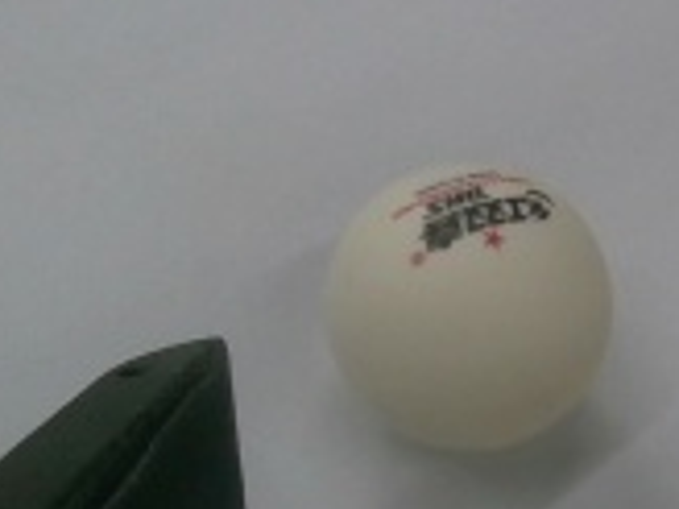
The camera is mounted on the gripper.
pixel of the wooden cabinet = Not found
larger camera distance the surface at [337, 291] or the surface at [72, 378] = The surface at [72, 378]
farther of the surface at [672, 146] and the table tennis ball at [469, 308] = The surface at [672, 146]
